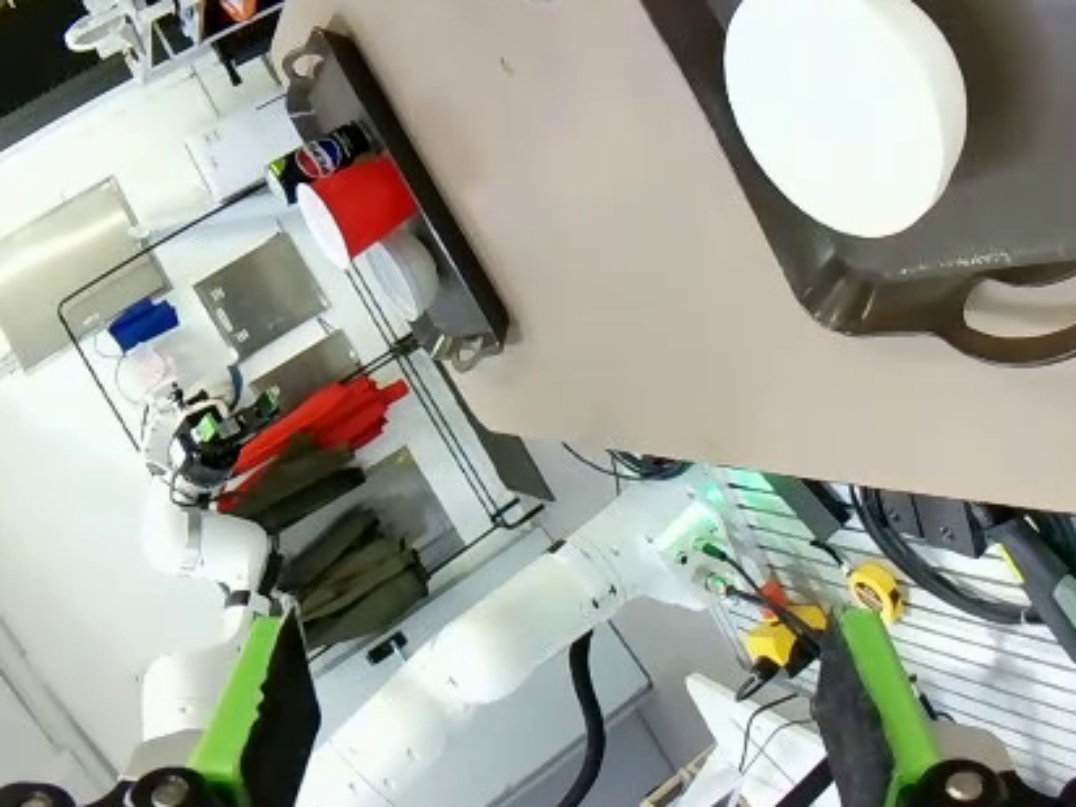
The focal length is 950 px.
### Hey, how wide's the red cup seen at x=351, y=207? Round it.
Approx. 3 inches

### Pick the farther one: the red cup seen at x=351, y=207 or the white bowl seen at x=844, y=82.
The red cup

